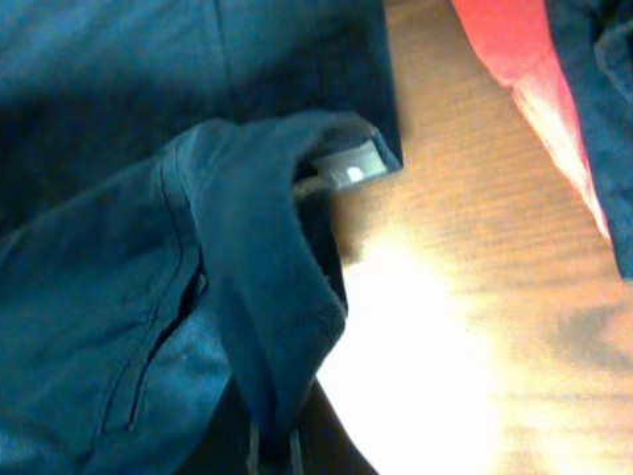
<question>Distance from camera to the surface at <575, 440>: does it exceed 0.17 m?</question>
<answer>yes</answer>
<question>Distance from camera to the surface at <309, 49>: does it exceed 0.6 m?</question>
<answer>no</answer>
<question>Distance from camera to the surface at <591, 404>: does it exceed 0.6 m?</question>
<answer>no</answer>
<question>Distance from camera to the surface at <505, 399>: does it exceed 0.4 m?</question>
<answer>no</answer>
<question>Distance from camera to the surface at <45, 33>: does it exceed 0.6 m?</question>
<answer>no</answer>
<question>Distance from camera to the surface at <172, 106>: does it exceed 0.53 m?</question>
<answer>no</answer>
